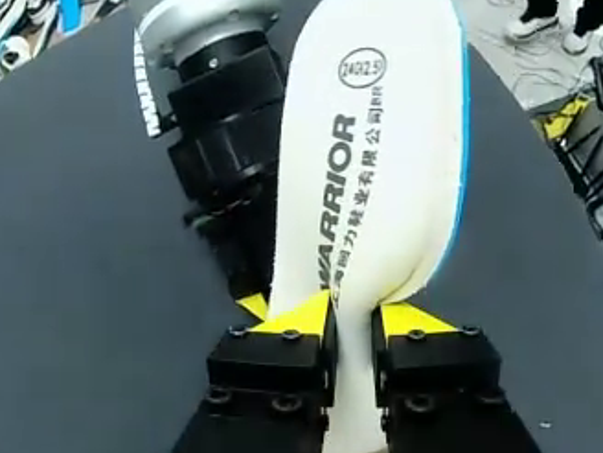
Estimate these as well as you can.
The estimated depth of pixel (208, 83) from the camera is 0.21 m.
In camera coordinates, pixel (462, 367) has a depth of 0.08 m.
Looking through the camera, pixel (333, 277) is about 0.12 m away.
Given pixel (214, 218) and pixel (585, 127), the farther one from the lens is pixel (585, 127).
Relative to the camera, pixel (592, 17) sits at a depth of 1.03 m.
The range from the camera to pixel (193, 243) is 0.32 m.
